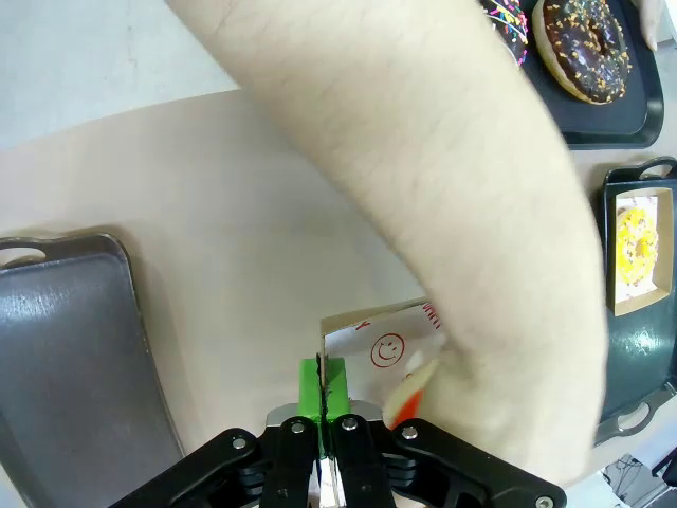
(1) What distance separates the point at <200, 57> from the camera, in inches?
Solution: approx. 11.7 in
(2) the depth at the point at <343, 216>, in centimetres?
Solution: approx. 34.0 cm
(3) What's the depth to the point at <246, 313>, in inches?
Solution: approx. 13.4 in
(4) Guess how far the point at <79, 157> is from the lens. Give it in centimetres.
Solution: approx. 29.3 cm
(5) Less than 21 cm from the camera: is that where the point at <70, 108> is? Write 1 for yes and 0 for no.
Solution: 0
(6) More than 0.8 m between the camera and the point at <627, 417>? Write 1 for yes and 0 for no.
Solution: 0
